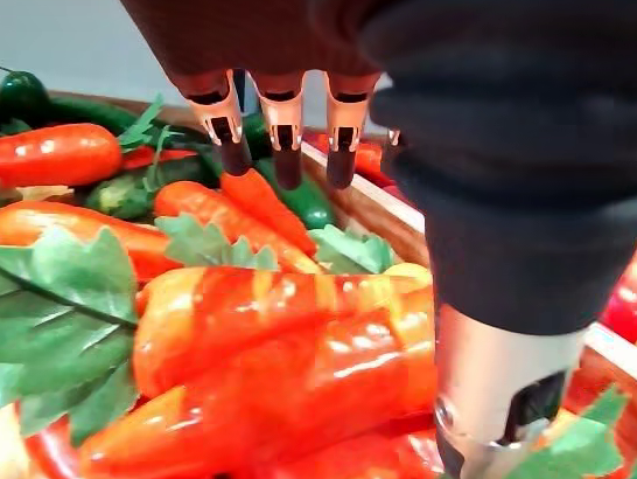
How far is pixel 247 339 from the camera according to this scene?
108mm

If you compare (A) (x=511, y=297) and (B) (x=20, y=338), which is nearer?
(A) (x=511, y=297)

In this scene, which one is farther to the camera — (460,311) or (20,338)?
(20,338)

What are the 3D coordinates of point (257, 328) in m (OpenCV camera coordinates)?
(-0.019, 0.028, 0.109)

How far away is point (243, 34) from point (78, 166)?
0.861 ft

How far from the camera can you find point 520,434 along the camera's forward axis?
2.78 inches

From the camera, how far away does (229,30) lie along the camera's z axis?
0.083 meters

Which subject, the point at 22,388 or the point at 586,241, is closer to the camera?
the point at 586,241

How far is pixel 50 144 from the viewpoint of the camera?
10.81 inches

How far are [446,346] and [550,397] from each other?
2.1 centimetres

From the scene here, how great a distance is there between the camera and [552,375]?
64 millimetres

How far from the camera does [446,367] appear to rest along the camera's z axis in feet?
0.243

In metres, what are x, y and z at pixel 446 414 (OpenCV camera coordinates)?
(0.029, 0.040, 0.078)

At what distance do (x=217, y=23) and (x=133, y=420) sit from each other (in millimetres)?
100

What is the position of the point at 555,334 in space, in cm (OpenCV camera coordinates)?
(4.1, 1.7, 6.0)

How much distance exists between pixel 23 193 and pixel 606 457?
358 millimetres

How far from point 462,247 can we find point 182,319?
84 mm

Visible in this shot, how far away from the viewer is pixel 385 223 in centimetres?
26.5

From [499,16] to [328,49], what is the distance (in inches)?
2.09

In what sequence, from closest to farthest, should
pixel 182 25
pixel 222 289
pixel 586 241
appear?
pixel 586 241
pixel 182 25
pixel 222 289

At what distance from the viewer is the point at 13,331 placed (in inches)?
4.21

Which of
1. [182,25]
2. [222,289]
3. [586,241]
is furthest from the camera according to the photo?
[222,289]

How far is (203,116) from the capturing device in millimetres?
139
